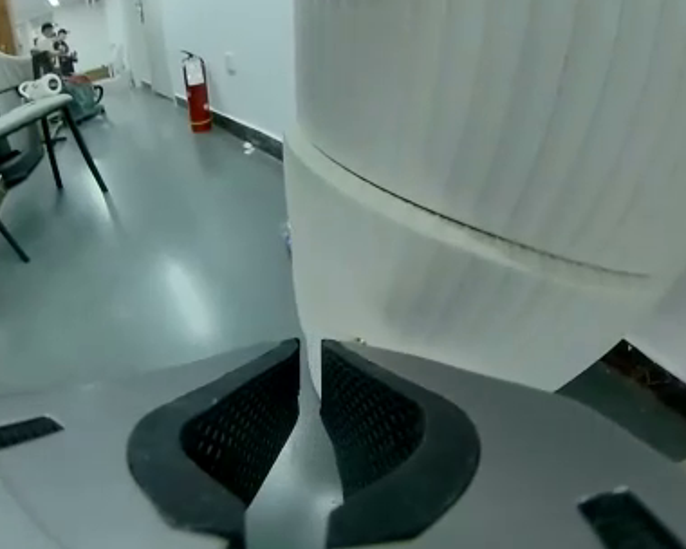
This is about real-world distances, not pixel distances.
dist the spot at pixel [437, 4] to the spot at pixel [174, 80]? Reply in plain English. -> The distance is about 261.2 centimetres.
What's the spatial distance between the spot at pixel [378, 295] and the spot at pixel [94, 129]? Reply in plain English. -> About 264.2 centimetres apart.
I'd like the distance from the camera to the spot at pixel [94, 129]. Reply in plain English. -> Approximately 145.0 centimetres.
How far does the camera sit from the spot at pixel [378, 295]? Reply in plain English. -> 14.2 centimetres.
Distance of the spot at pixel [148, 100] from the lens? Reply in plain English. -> Depth: 200.6 centimetres.
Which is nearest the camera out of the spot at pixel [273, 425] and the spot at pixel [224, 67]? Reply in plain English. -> The spot at pixel [273, 425] is closer.
